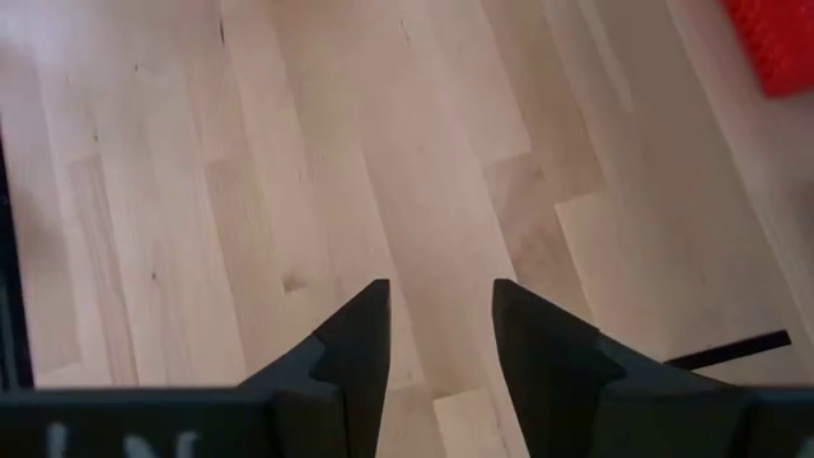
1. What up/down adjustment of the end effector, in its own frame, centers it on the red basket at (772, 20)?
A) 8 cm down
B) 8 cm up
B)
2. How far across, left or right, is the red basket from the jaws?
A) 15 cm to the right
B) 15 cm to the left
A)
